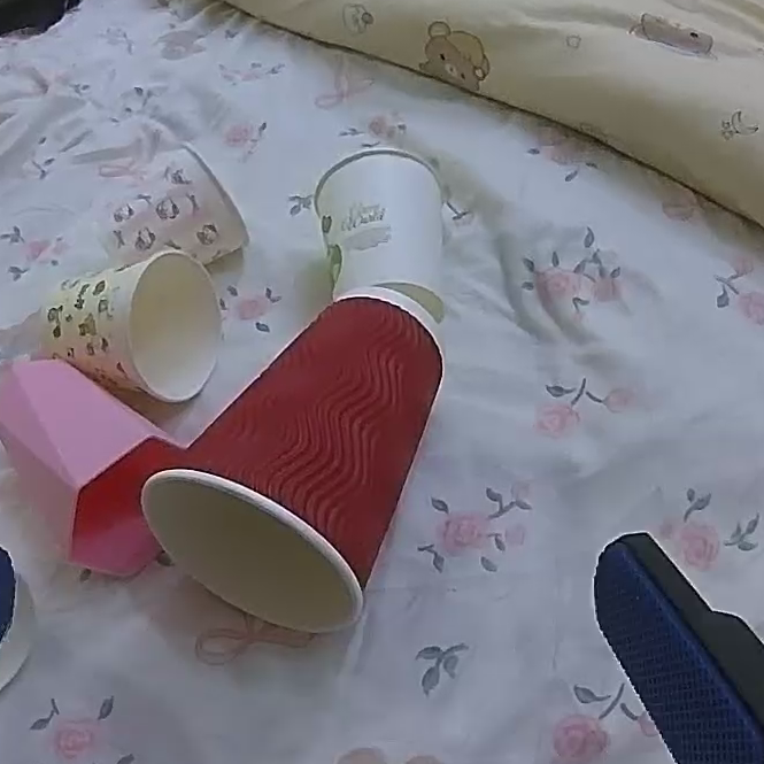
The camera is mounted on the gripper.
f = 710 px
Q: Imagine a barrier running down the left edge of the frame. Which would be nearer to it sideways, the red cup @ (277, 511) or the pink cup @ (79, 449)?
A: the pink cup
Q: If the pink cup @ (79, 449) and the red cup @ (277, 511) were packed in a box in reverse order from how the photo shows them, which side would the red cup @ (277, 511) be on, right or left?
A: left
